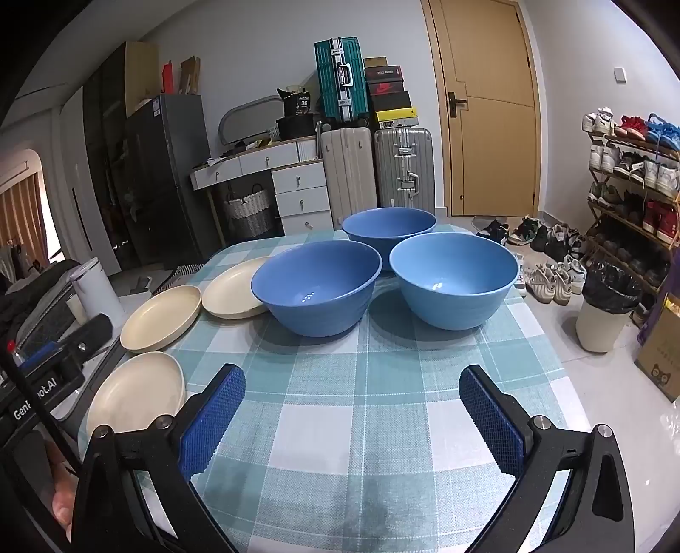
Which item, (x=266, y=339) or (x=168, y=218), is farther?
(x=168, y=218)

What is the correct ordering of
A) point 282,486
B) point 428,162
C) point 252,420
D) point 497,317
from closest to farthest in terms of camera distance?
point 282,486, point 252,420, point 497,317, point 428,162

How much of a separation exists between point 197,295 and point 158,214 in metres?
1.846

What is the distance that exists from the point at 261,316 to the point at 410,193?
1343 millimetres

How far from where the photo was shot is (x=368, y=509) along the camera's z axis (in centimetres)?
15.7

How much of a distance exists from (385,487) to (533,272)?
1.232 metres

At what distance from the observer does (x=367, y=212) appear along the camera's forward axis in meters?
0.499

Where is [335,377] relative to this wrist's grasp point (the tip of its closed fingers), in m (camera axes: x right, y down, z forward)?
(-0.019, 0.057, 0.155)

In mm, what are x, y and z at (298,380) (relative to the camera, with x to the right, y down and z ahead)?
(-60, 99, 284)

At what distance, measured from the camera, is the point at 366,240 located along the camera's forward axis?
39.7 centimetres

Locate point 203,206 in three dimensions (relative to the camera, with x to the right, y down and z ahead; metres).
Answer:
(-1.179, -0.702, 1.760)

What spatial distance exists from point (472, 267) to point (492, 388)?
0.313 m

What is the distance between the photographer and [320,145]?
4.556ft

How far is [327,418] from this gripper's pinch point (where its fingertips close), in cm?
14.3

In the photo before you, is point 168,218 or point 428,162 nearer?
point 428,162

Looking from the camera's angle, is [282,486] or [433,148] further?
[433,148]

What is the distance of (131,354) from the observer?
13.23 inches

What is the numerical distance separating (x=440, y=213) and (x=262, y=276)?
78.38 inches

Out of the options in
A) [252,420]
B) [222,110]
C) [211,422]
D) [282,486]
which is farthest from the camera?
[222,110]

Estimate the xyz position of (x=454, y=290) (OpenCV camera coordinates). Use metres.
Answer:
(0.159, -0.006, 0.382)

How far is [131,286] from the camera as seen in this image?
1656 millimetres

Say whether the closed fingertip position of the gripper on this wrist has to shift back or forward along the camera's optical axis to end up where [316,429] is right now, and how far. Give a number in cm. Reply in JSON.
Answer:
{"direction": "forward", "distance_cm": 10.1}

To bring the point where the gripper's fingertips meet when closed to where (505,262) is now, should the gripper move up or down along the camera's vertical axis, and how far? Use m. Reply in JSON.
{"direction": "up", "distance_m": 0.080}

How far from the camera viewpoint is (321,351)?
32.1cm

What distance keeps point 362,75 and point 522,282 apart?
4.758 ft

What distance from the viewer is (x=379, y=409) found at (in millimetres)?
243

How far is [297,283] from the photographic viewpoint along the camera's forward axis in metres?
0.385
